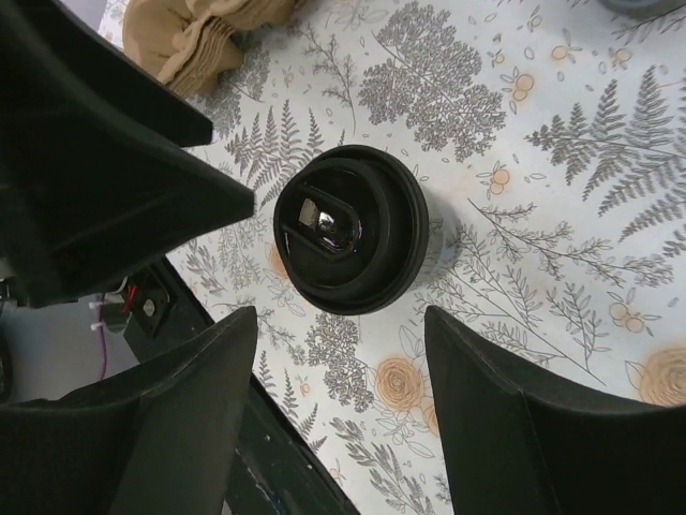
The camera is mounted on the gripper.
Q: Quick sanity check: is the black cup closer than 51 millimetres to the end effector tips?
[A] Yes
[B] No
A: B
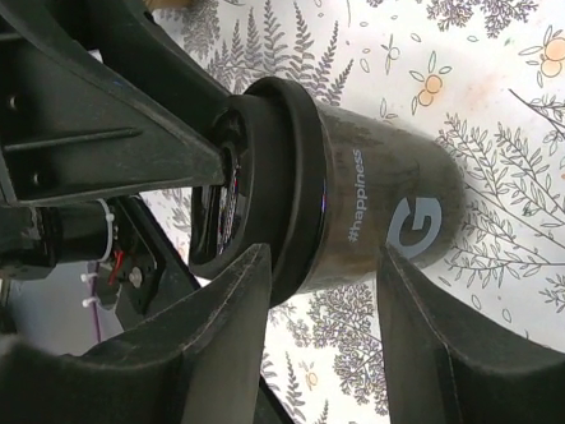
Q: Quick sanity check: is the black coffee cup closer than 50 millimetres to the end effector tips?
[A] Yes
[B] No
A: A
